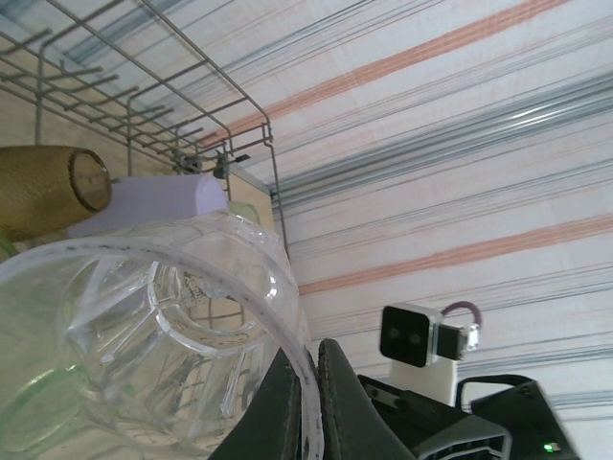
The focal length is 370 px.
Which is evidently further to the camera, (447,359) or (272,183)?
(272,183)

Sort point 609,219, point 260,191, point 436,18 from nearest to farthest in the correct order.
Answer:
1. point 436,18
2. point 609,219
3. point 260,191

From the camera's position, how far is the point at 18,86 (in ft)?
1.245

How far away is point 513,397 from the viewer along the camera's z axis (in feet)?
0.946

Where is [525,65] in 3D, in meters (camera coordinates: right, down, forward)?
(0.388, -0.282, 0.644)

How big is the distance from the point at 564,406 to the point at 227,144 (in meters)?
0.792

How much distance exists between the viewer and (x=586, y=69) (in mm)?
680

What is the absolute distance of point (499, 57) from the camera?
61.8cm

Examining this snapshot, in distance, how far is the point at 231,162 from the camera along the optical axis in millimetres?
569

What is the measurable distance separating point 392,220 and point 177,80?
537 millimetres

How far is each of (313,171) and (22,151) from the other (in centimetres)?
68.6

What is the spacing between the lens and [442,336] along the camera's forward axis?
0.276 m

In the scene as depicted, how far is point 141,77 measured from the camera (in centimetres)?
52.6

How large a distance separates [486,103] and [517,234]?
0.890 feet

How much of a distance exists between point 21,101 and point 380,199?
0.690m

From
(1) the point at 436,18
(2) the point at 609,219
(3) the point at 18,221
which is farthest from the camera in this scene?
(2) the point at 609,219

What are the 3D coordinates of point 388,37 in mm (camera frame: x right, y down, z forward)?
(125, -277, 542)

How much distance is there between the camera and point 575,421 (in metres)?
0.659

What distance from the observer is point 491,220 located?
777 millimetres

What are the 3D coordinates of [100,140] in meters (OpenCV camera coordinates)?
(-0.254, -0.109, 0.464)

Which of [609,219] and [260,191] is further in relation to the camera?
[260,191]

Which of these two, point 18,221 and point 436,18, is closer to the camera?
point 18,221

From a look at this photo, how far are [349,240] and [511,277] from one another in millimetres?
349
